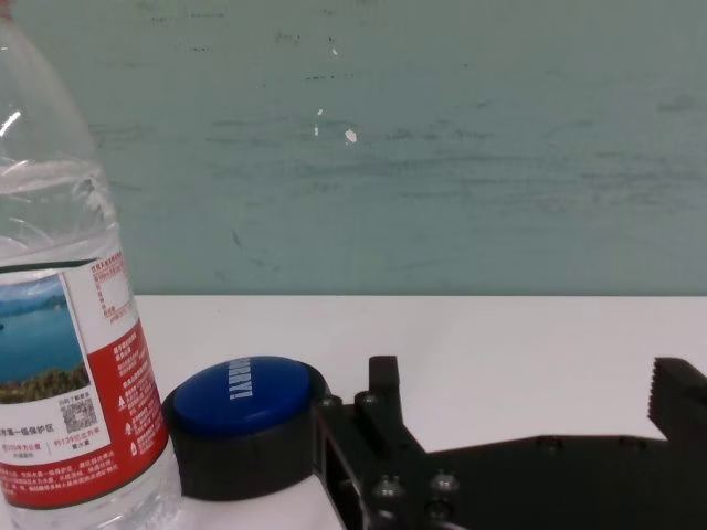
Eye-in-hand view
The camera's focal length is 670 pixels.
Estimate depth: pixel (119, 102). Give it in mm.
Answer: The depth of pixel (119, 102) is 526 mm.
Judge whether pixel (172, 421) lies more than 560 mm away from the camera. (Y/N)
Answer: N
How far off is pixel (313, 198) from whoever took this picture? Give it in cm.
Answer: Along the camera's viewing axis, pixel (313, 198) is 50.9 cm out.
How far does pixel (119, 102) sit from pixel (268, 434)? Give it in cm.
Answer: The straight-line distance between pixel (268, 434) and pixel (119, 102) is 34.6 cm.
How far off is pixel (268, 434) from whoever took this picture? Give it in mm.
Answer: Seen from the camera, pixel (268, 434) lies at a depth of 290 mm.
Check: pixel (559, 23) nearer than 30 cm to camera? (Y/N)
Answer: N
